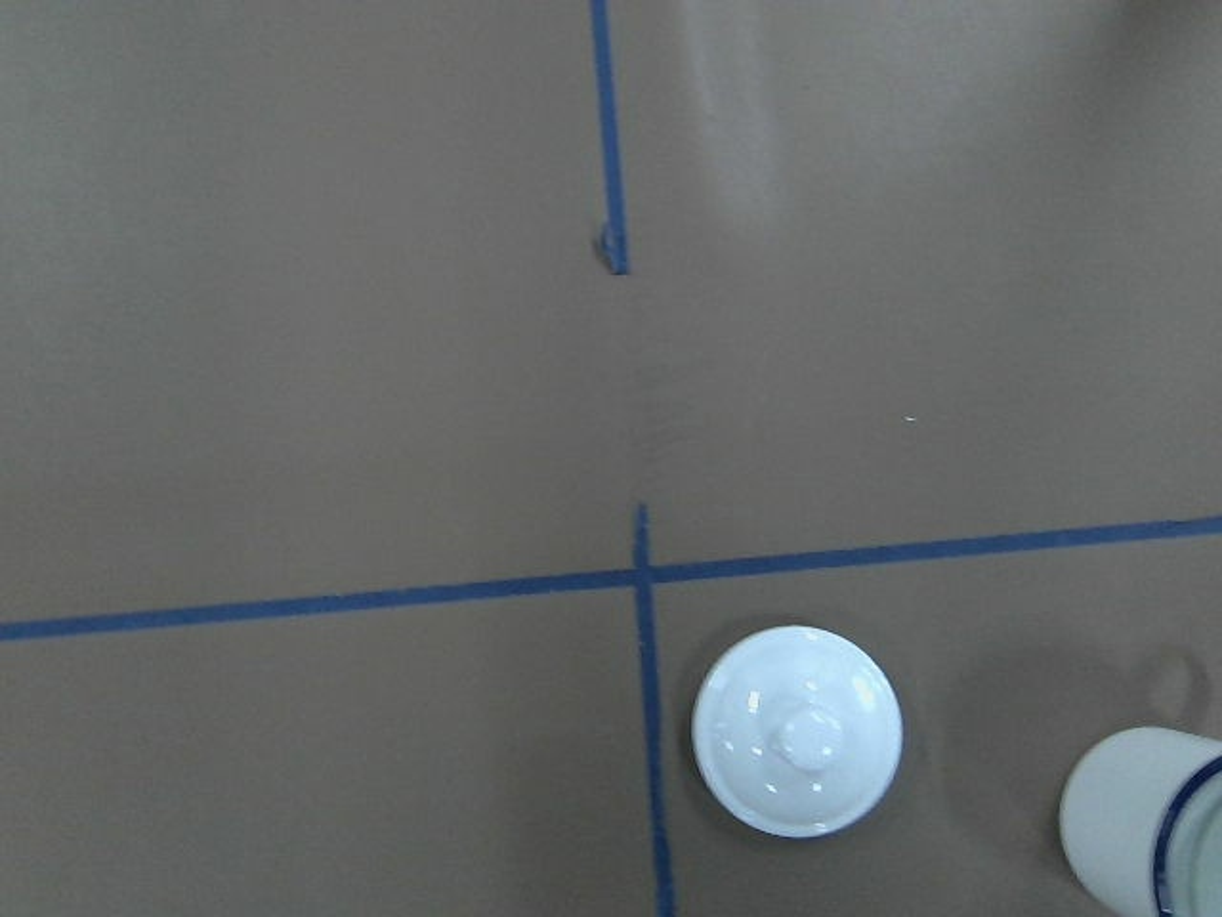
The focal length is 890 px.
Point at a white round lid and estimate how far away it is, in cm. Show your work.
Location: (795, 721)
Endpoints: (694, 731), (902, 731)
Size in pixels = 902 − 694 = 208 px
Real size ≈ 10.8 cm
Depth = focal length × real size / size in pixels = 890 × 10.8 / 208 = 46.2 cm
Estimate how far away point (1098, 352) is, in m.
0.486
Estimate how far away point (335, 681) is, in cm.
46.4
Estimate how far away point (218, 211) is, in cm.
48.3
